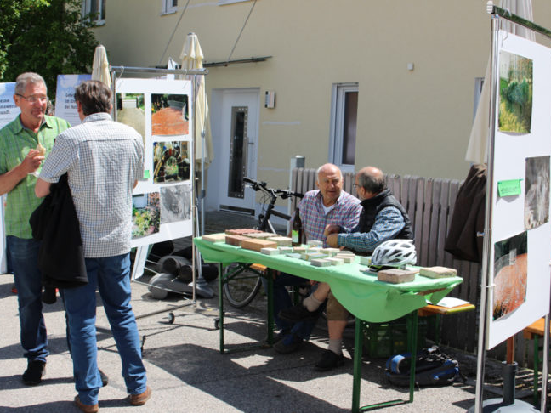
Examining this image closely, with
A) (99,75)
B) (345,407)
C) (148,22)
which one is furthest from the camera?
(148,22)

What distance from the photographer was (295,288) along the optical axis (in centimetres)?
589

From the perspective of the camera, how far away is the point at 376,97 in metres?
9.71

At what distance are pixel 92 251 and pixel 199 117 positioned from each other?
4023 mm

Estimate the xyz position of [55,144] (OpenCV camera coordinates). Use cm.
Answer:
(-128, -36, 375)

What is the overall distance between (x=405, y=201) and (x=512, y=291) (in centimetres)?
235

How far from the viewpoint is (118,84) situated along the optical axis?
5.70 m

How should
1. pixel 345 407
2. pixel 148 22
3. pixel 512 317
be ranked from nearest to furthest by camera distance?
pixel 512 317 < pixel 345 407 < pixel 148 22

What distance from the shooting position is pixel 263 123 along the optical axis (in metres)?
11.8

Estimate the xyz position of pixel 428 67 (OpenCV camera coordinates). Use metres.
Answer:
(2.13, -1.94, 8.99)

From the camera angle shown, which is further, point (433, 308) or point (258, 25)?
point (258, 25)

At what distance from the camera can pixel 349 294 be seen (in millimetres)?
3956

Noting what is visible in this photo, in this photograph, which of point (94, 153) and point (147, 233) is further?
point (147, 233)

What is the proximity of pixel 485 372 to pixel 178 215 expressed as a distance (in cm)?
314

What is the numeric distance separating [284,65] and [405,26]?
2617 mm

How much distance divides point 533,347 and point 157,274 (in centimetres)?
409

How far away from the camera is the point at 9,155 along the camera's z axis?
167 inches

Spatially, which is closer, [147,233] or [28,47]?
[147,233]

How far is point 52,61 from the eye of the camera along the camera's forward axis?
14345 millimetres

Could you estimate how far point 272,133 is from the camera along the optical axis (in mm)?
11571

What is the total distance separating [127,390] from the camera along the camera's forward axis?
4085 millimetres

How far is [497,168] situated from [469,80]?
18.8 feet

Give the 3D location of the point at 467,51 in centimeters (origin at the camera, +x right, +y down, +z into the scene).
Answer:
(253, -205, 851)
